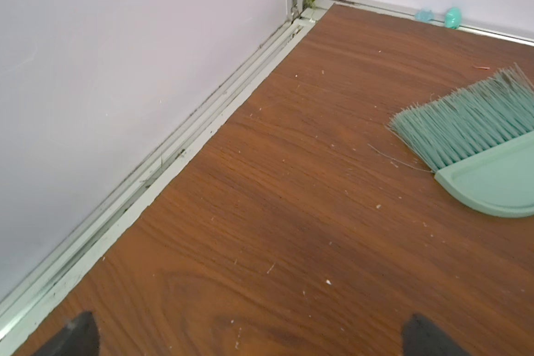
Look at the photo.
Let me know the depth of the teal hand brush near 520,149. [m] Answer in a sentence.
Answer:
In camera coordinates, the teal hand brush near 520,149 has a depth of 0.248 m.
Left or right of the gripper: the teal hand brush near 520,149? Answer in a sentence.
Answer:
Measured against the claw, the teal hand brush near 520,149 lies right.
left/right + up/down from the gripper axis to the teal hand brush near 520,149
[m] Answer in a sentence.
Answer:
The sideways and vertical offset from the gripper's axis to the teal hand brush near 520,149 is 0.220 m right and 0.032 m down.
